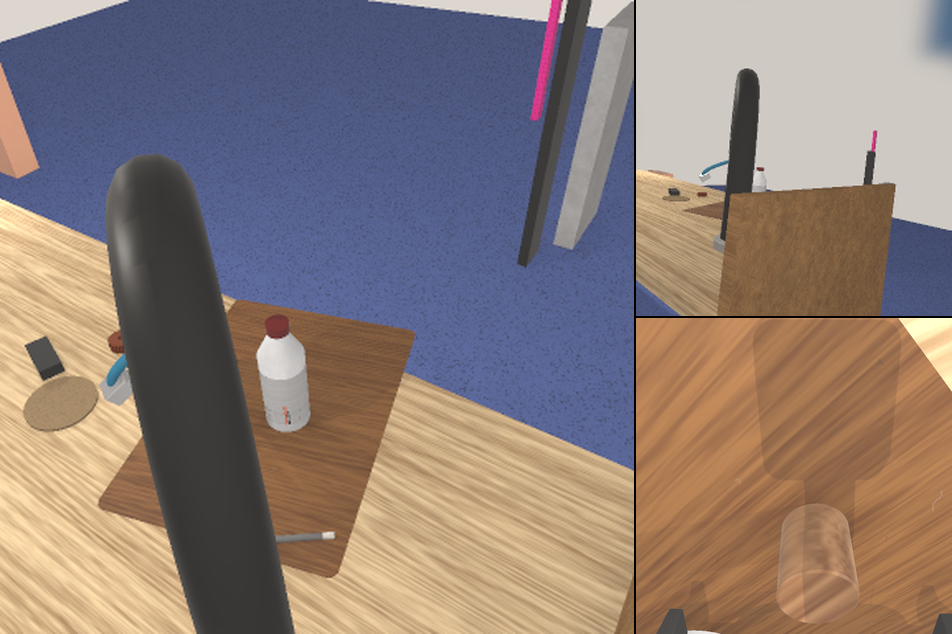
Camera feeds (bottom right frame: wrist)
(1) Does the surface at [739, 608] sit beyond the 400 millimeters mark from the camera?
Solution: no
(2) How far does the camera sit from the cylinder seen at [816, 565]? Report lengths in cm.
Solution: 9.9 centimeters
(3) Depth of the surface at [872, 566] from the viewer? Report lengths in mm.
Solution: 143 millimeters
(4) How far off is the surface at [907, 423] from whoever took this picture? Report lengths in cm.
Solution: 10.6 centimeters
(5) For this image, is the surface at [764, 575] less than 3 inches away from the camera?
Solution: no
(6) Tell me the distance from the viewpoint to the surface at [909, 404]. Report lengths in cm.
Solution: 10.3 centimeters
